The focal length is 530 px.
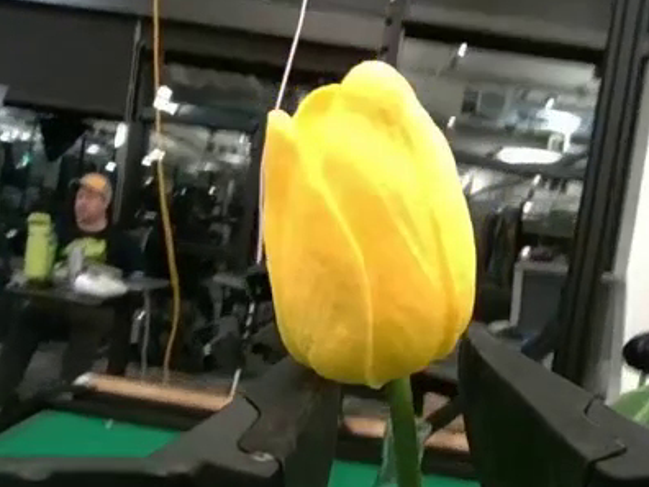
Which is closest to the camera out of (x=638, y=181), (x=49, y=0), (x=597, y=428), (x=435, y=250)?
(x=597, y=428)

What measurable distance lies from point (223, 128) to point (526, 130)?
81.30 inches

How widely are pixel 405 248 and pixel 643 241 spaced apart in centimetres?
320.6

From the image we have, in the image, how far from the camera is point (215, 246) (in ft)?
12.156

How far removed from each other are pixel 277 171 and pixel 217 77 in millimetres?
3803

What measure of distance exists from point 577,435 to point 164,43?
366.8 centimetres

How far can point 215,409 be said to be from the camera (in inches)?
33.16

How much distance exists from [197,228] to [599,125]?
323.2 centimetres

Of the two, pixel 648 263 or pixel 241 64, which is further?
pixel 241 64

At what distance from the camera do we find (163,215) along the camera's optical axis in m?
3.528

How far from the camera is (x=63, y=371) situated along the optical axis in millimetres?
2470

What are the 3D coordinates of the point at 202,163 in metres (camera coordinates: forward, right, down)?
(3.692, -0.828, -0.545)

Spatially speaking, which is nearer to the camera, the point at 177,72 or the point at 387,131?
the point at 387,131

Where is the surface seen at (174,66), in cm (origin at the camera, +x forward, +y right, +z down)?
(360.3, -98.9, -117.0)

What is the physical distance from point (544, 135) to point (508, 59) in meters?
0.561

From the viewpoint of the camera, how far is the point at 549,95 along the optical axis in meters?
3.526

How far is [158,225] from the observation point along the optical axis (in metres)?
3.536

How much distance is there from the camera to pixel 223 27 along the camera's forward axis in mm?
3281

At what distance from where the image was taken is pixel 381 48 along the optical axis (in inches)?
128.73

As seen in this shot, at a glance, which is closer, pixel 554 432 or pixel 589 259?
pixel 554 432

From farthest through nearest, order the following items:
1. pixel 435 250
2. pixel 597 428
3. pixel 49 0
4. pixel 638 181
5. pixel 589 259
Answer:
pixel 49 0
pixel 638 181
pixel 589 259
pixel 435 250
pixel 597 428

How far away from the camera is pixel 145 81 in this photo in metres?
3.445

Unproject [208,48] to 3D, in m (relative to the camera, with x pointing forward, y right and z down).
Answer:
(3.355, -0.710, -1.204)
